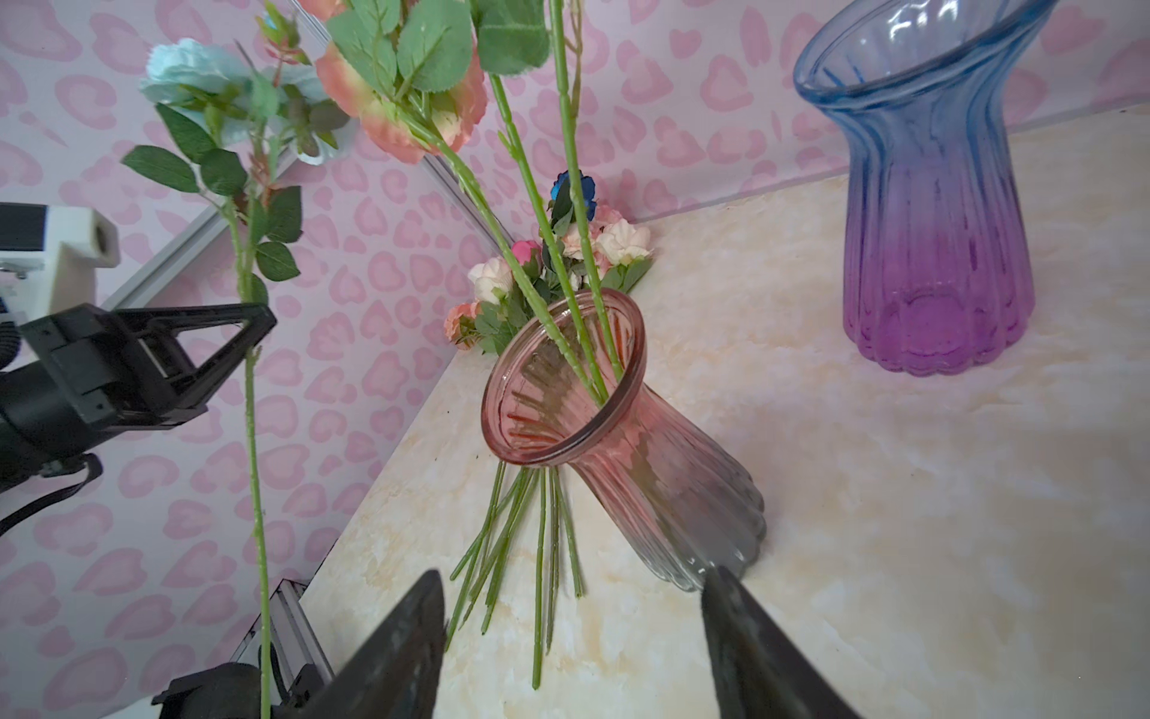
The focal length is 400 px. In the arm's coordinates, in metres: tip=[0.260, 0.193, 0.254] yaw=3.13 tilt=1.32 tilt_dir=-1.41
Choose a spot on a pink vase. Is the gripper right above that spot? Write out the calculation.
Pink vase: at (680, 498)
Going straight down, the gripper lands at: (805, 715)
Gap right in the picture: about -0.013 m
Gap up in the picture: about 0.086 m
Picture right, in the arm's axes = (cos(yaw), sin(yaw)) = (cos(3.13), sin(3.13)) = (-1.000, 0.012)
Picture up, in the arm's axes = (-sin(yaw), cos(yaw)) = (-0.012, -1.000)
Move = gap right * picture right + gap up * picture up = -0.013 * (-1.000, 0.012) + 0.086 * (-0.012, -1.000) = (0.012, -0.086) m
New position = tip + move = (0.260, 0.193) + (0.012, -0.086) = (0.272, 0.107) m
Distance to move = sqrt(0.012^2 + (-0.086)^2) = 0.087 m
Lined up (within 0.02 m)? 0.087 >= 0.02, so no
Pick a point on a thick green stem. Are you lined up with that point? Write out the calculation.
Thick green stem: at (545, 233)
Going straight down, the gripper lands at: (805, 715)
Gap right in the picture: about -0.007 m
Gap up in the picture: about 0.155 m
Picture right, in the arm's axes = (cos(yaw), sin(yaw)) = (cos(3.13), sin(3.13)) = (-1.000, 0.012)
Picture up, in the arm's axes = (-sin(yaw), cos(yaw)) = (-0.012, -1.000)
Move = gap right * picture right + gap up * picture up = -0.007 * (-1.000, 0.012) + 0.155 * (-0.012, -1.000) = (0.005, -0.155) m
New position = tip + move = (0.260, 0.193) + (0.005, -0.155) = (0.265, 0.038) m
Distance to move = sqrt(0.005^2 + (-0.155)^2) = 0.155 m
Lined up (within 0.02 m)? 0.155 >= 0.02, so no
